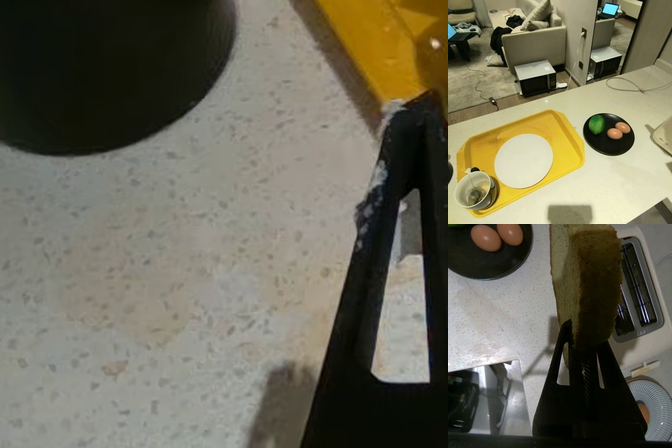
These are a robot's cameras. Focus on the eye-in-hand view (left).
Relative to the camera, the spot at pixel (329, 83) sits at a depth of 0.38 m.
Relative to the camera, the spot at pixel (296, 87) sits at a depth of 0.38 m.
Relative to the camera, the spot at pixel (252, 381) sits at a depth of 0.32 m.
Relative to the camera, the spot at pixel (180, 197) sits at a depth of 0.36 m.
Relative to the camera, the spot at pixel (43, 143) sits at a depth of 0.37 m.
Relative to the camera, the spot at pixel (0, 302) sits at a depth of 0.35 m.
